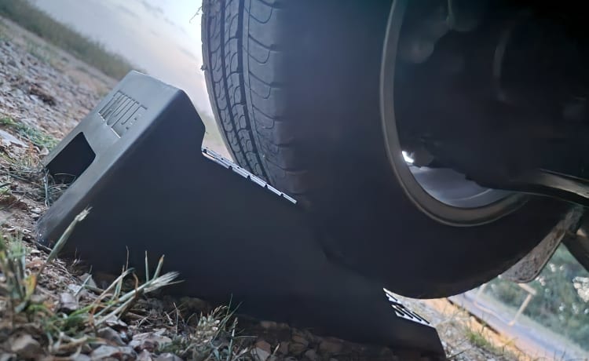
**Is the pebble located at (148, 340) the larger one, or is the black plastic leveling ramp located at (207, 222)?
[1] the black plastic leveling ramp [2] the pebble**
1

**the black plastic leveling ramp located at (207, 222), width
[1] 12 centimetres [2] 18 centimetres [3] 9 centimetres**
2

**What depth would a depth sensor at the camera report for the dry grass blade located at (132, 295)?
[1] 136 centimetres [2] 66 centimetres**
2

